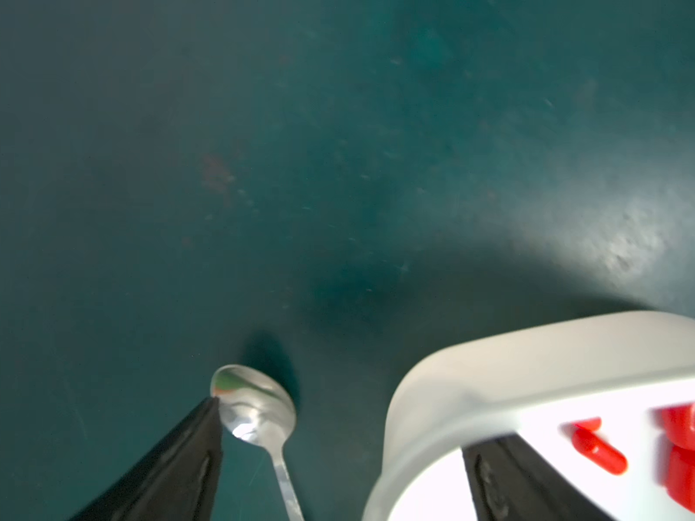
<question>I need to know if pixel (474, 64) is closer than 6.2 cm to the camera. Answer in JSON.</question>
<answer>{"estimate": false}</answer>
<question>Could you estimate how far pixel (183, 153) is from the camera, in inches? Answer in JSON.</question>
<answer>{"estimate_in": 5.3}</answer>
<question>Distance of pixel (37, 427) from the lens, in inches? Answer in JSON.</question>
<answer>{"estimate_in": 6.6}</answer>
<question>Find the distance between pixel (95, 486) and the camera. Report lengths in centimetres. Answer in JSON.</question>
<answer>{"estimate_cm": 17.1}</answer>
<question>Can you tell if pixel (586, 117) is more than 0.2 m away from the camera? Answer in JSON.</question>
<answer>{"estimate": false}</answer>
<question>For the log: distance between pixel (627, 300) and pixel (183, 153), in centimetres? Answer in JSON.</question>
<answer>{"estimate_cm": 20.7}</answer>
